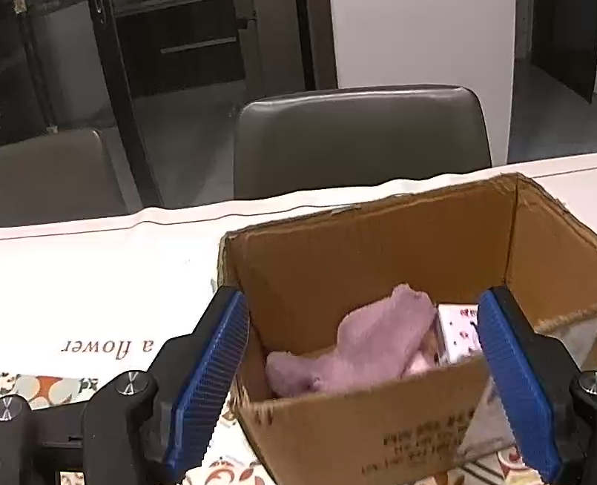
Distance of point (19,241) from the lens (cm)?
62.2 cm.
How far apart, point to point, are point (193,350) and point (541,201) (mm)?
282 mm.
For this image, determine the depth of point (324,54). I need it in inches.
50.1 in.
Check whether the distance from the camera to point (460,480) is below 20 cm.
No.
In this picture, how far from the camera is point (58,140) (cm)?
64.8 cm.
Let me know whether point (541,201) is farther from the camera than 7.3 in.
Yes.
